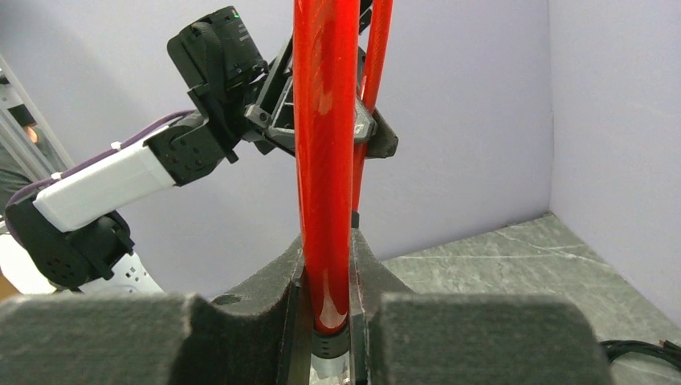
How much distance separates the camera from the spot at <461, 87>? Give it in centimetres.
It's roughly 69.0 cm from the lens.
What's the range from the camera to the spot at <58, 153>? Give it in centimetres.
The depth is 74.1 cm.
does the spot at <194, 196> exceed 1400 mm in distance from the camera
Nope.
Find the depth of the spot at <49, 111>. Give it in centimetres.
Roughly 70.4 cm from the viewpoint.
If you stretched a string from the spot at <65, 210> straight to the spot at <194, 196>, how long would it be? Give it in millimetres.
About 381 mm apart.
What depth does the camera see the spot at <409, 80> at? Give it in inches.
Its depth is about 26.7 in.
